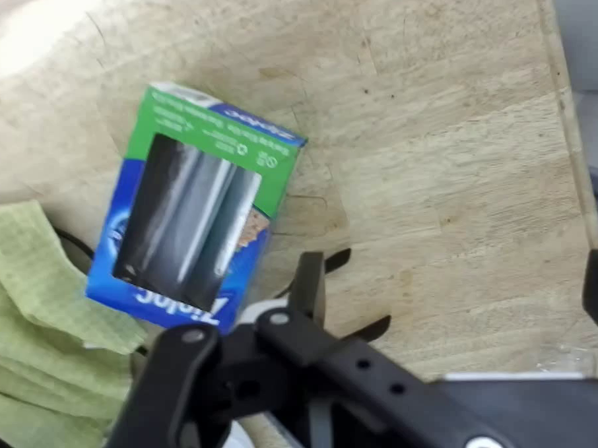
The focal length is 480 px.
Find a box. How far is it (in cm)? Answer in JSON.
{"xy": [209, 161], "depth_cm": 38.6}
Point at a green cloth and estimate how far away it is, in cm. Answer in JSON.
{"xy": [39, 387], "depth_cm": 47.1}
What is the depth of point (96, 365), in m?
0.481
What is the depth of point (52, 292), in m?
0.455
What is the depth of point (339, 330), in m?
0.517
